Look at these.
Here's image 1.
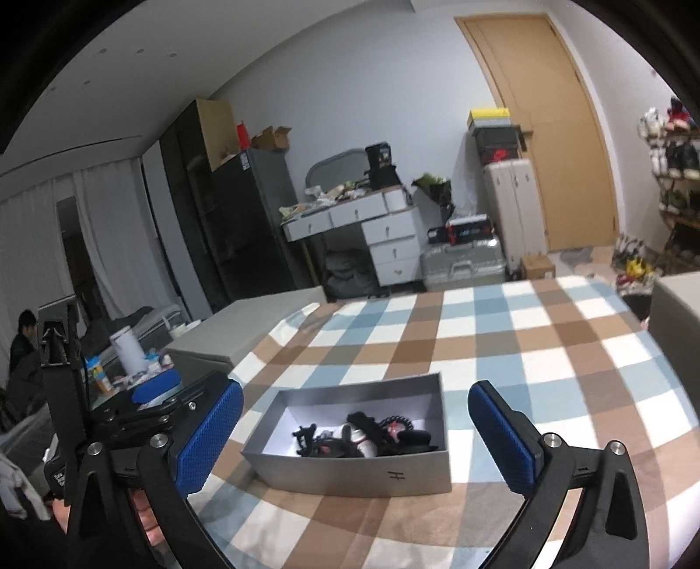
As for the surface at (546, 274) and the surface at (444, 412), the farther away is the surface at (546, 274).
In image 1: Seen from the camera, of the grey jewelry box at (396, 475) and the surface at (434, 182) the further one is the surface at (434, 182).
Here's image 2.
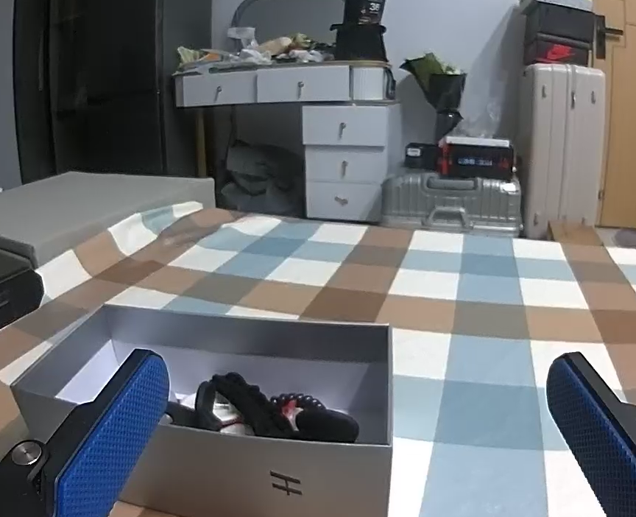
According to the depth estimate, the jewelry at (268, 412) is twenty-three centimetres from the camera.
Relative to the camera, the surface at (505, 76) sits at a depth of one hundred eighty-four centimetres.
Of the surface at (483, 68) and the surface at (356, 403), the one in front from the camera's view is the surface at (356, 403).
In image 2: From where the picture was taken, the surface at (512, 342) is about thirty-three centimetres away.
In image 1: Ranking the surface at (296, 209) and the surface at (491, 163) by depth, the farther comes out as the surface at (296, 209).
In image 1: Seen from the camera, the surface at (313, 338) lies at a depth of fifty-six centimetres.
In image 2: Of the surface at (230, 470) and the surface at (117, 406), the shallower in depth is the surface at (117, 406).
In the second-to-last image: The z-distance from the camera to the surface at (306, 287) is two hundred twenty-two centimetres.
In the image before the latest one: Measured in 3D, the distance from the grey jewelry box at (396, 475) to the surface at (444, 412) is six centimetres.
